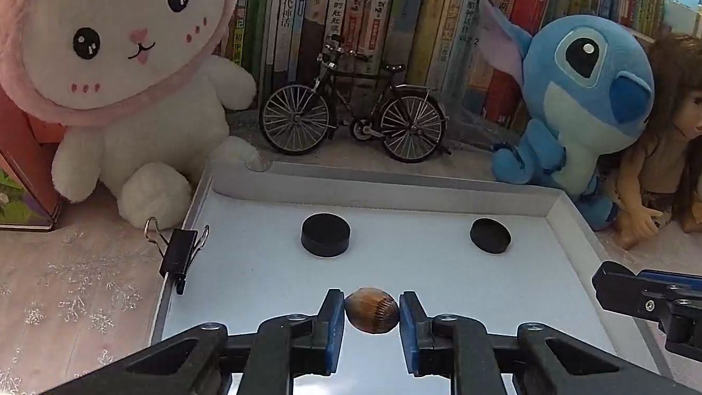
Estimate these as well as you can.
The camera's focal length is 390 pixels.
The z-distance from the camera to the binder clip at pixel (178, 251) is 7.8 in.
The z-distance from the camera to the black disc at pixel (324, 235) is 10.3 in.
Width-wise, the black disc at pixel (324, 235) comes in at 1.3 in.
